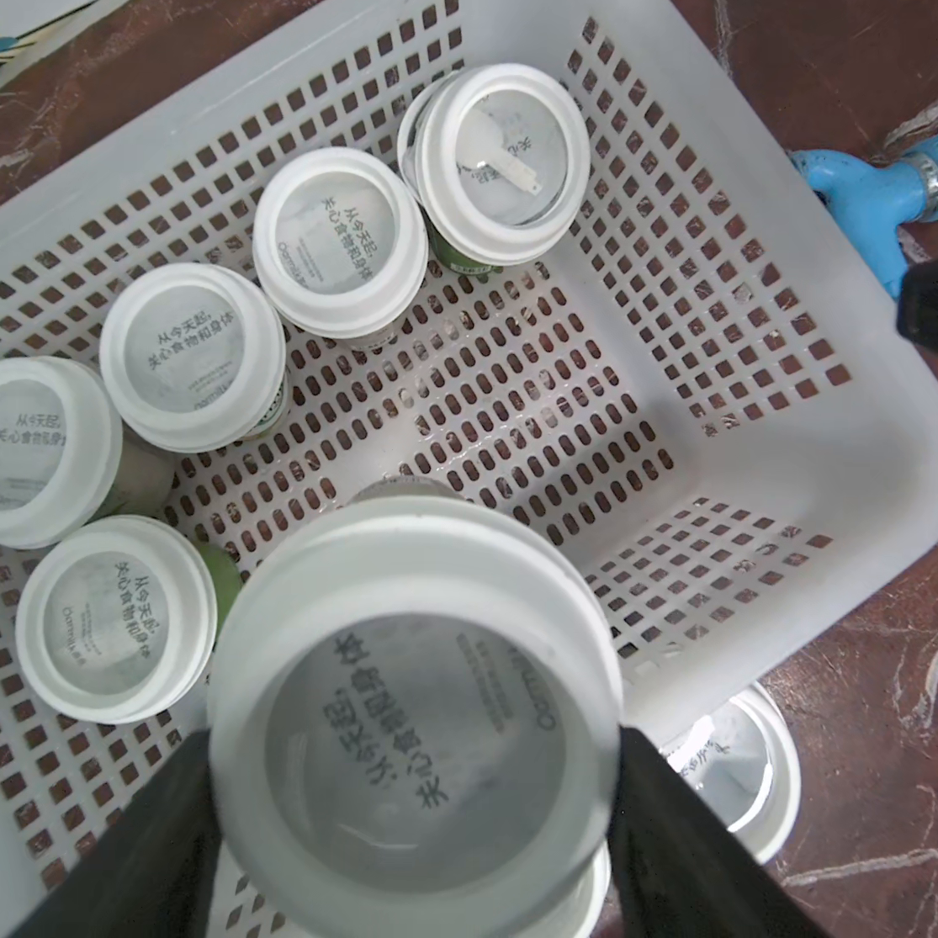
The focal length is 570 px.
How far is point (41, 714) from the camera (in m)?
0.21
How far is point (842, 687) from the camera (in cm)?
27.3
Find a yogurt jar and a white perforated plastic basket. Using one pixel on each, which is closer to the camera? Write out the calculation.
Yogurt jar: pixel (39, 466), depth ~ 22.4 cm
White perforated plastic basket: pixel (673, 393), depth ~ 28.1 cm
Compare the depths: 22.4 < 28.1
Closer: yogurt jar
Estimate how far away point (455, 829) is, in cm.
9.3
